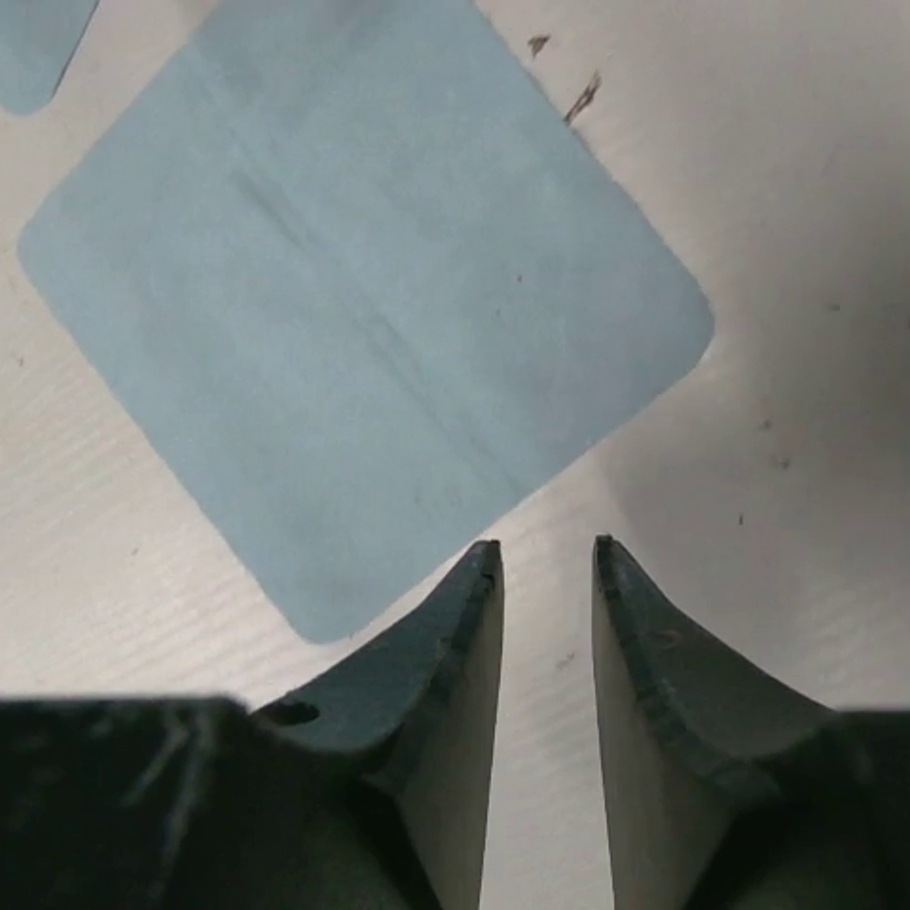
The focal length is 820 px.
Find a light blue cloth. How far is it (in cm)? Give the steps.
Location: (376, 302)
Endpoints: (179, 51), (526, 494)
Span in pixels = sqrt((526 - 179)^2 + (494 - 51)^2) = 563 px
True span ≈ 13.8 cm
Depth = focal length * true span / span in pixels = 820 * 13.8 / 563 = 20.1 cm
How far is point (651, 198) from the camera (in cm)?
18.0
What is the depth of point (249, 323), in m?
0.206
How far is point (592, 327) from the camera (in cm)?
18.7
